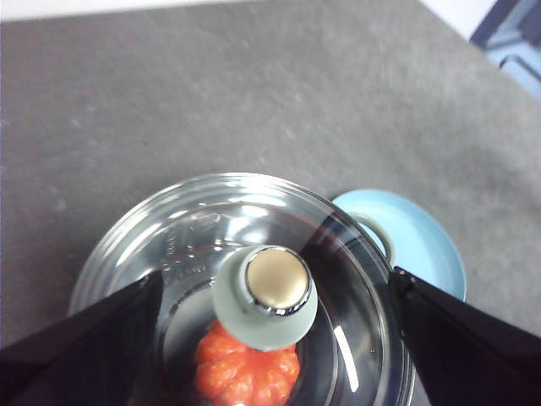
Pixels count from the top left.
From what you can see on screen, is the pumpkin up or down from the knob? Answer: down
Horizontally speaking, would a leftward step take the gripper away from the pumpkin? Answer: no
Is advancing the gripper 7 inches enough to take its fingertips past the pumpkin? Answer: yes
